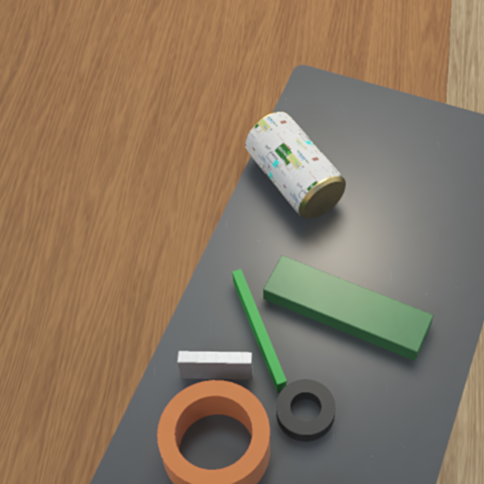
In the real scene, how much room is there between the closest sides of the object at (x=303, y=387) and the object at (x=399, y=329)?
7 cm
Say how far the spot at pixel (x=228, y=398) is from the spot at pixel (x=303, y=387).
8 cm
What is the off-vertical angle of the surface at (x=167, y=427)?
90 degrees
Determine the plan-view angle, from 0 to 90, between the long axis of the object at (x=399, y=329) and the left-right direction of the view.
26 degrees
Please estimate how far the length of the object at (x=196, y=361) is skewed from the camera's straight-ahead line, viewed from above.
84 degrees
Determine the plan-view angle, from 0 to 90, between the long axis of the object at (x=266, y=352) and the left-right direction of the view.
71 degrees
